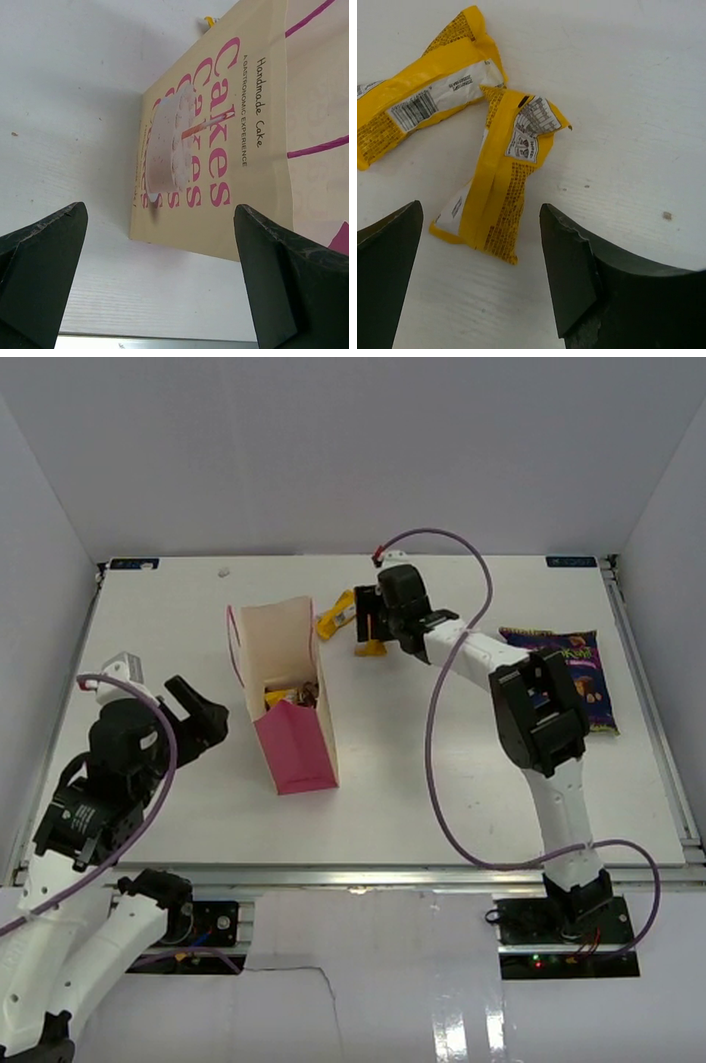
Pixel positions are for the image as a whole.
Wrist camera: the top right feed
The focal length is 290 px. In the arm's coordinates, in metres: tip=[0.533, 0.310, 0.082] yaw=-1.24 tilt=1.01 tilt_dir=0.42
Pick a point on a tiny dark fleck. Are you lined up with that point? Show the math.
Tiny dark fleck: pixel (667, 215)
Where the gripper would land, going straight down: (485, 210)
Gap right in the picture: about 0.115 m
Gap up in the picture: about -0.003 m
Picture right, in the arm's axes = (cos(yaw), sin(yaw)) = (cos(-1.24), sin(-1.24)) = (0.325, -0.946)
Picture up, in the arm's axes = (-sin(yaw), cos(yaw)) = (0.946, 0.325)
Move = gap right * picture right + gap up * picture up = 0.115 * (0.325, -0.946) + (-0.003) * (0.946, 0.325) = (0.035, -0.110) m
New position = tip + move = (0.533, 0.310) + (0.035, -0.110) = (0.568, 0.200) m
Length of the move = sqrt(0.035^2 + (-0.110)^2) = 0.115 m
Lined up (within 0.02 m)? 0.115 >= 0.02, so no
